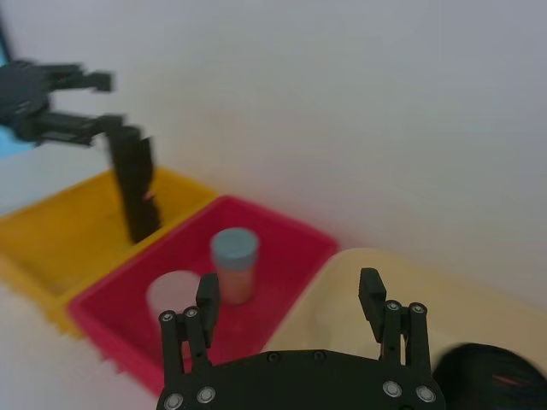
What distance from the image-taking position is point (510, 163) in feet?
1.007

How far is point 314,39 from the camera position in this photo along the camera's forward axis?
1.143 feet

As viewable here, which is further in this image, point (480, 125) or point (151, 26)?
point (151, 26)

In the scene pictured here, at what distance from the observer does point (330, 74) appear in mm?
355

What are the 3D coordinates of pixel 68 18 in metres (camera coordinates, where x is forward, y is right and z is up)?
(0.521, -0.323, 0.293)

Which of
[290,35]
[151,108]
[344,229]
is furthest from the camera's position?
[151,108]

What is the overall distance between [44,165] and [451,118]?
0.734 metres

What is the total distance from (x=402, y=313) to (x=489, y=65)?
0.244 m

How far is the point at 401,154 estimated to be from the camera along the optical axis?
35.2cm

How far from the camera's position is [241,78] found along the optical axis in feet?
1.378

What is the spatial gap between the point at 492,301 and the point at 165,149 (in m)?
0.504

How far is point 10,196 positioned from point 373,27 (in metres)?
0.645

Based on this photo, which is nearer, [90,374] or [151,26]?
[90,374]

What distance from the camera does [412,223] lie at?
0.386 m

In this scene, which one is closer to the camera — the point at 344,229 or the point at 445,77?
the point at 445,77

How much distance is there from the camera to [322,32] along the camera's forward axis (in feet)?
1.115

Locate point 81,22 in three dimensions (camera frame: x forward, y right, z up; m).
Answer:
(0.511, -0.297, 0.281)

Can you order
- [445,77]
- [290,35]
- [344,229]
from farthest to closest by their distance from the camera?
[344,229] > [290,35] > [445,77]

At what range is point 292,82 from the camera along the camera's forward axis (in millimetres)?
383

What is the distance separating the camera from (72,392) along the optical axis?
1.062ft

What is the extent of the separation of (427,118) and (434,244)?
0.490ft

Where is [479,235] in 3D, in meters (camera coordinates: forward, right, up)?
(0.356, 0.218, -0.032)

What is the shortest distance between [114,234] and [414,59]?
1.508 ft
